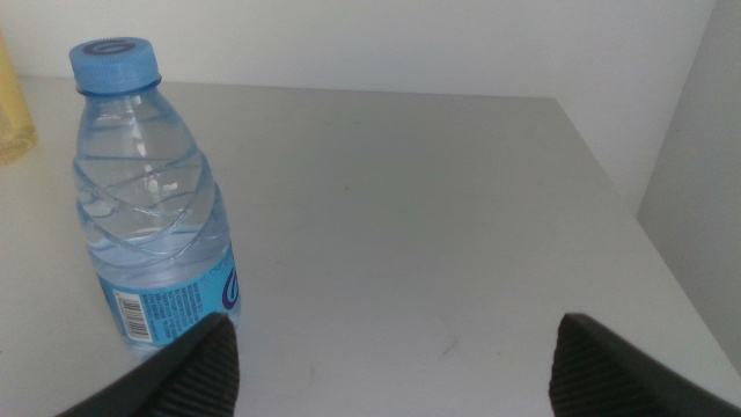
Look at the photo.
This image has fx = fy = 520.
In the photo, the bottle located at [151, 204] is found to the left of the gripper.
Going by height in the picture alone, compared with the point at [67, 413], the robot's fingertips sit higher.
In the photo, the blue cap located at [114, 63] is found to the left of the gripper.
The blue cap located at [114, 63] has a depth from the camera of 20.1 cm.
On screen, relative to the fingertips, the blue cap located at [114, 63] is higher.
